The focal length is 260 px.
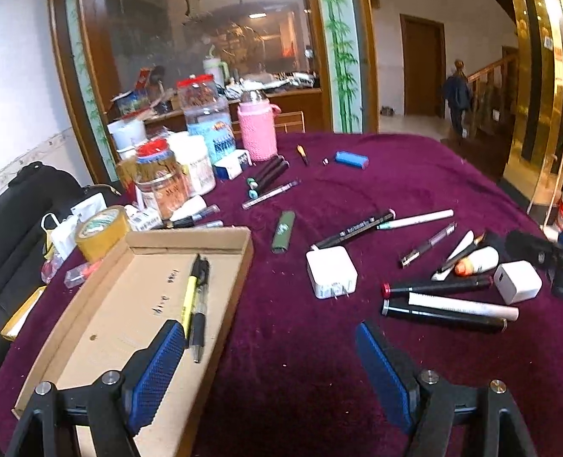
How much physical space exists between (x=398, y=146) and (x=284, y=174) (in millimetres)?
347

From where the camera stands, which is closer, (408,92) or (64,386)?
(64,386)

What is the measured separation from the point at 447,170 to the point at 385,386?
587mm

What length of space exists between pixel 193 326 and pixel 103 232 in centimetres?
24.2

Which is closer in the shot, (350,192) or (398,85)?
(350,192)

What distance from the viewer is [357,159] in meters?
0.533

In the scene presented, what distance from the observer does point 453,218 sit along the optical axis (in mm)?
357

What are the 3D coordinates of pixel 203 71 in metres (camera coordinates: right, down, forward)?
(-0.422, -0.897, 1.240)

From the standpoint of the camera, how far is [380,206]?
401 mm

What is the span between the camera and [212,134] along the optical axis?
52.0 cm

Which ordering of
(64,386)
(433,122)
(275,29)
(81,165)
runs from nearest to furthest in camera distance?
1. (64,386)
2. (275,29)
3. (81,165)
4. (433,122)

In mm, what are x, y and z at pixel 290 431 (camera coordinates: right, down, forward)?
(9, 154, 155)

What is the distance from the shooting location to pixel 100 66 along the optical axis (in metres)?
1.035

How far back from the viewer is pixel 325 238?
0.346 metres

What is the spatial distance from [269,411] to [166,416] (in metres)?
0.089

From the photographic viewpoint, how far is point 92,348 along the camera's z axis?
0.220m

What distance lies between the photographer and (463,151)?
7.952 feet

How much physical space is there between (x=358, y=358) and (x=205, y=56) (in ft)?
5.052

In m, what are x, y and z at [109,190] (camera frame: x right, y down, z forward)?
(-0.921, -0.227, 1.186)

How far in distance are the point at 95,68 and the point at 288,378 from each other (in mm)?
1710

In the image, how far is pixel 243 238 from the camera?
12.29 inches

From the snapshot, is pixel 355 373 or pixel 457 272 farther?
pixel 457 272

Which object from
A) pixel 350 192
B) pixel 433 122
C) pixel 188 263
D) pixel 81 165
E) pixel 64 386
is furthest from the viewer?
pixel 433 122
